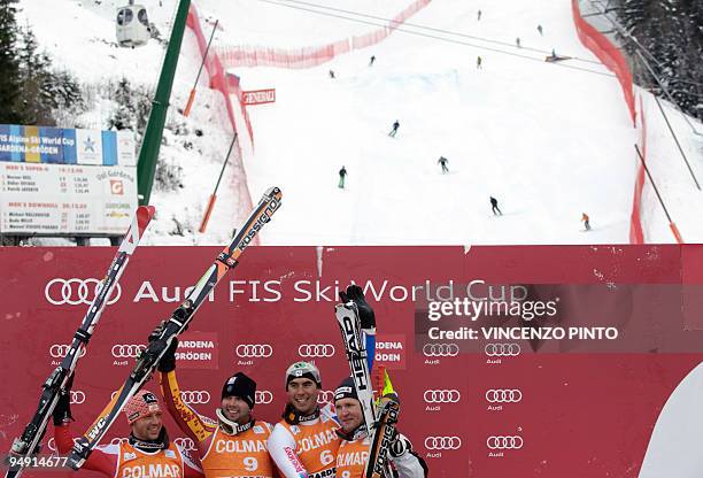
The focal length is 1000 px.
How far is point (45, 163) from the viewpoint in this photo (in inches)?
799

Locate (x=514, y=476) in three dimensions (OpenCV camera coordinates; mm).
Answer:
(1169, 1706, 7172)

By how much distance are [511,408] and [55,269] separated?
343 centimetres

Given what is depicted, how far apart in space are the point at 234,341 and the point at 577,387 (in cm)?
249

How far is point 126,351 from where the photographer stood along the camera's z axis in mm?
7180

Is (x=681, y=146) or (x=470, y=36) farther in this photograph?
(x=470, y=36)

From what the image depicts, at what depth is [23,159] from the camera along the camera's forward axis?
2020 centimetres

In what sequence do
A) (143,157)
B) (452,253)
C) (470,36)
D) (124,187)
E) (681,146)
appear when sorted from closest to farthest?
(452,253), (143,157), (124,187), (681,146), (470,36)

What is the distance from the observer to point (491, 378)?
7184mm

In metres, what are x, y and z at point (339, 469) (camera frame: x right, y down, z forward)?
(-0.08, 1.44, 6.23)

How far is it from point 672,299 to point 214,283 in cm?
330

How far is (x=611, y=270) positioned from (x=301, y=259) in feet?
7.35

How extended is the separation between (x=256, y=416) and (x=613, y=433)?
102 inches

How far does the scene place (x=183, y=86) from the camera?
155 ft

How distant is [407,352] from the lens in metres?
7.19

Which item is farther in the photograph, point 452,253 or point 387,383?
point 452,253

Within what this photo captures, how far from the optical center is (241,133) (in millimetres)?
35594

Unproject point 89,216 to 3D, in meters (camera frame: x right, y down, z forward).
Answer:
(-5.38, -0.46, 20.42)

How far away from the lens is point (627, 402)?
720 cm

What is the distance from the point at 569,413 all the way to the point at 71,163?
50.4 ft

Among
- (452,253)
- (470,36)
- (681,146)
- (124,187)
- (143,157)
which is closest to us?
(452,253)

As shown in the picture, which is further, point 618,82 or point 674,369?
point 618,82

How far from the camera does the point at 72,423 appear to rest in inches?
283
